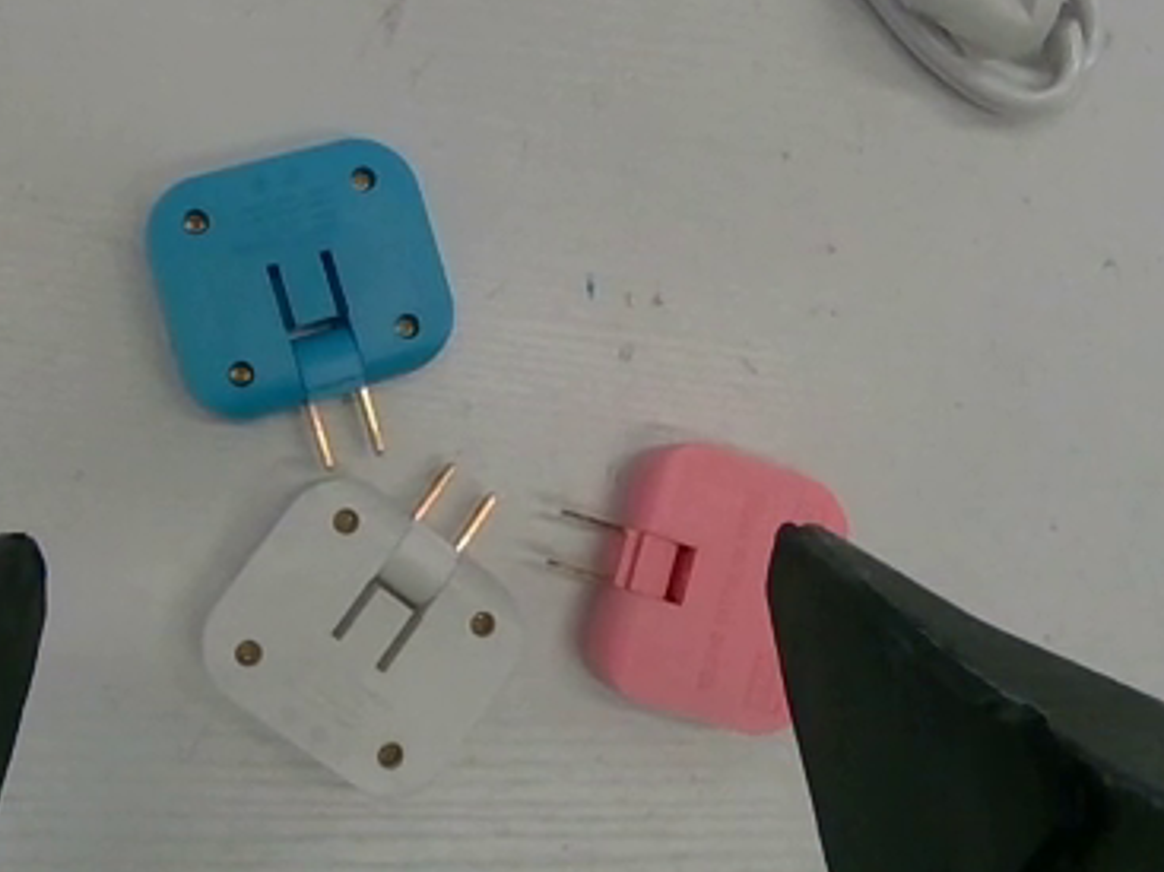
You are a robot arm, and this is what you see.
<question>Hit the round blue socket at <299, 264> from its right side, as seen in the image: would it move toward the picture's middle?</question>
<answer>no</answer>
<question>If an outpainting tool extended the scene outward past the pink plug at <680, 632>, away from the round blue socket at <299, 264>, which border would grow, right or left?</question>
<answer>right</answer>
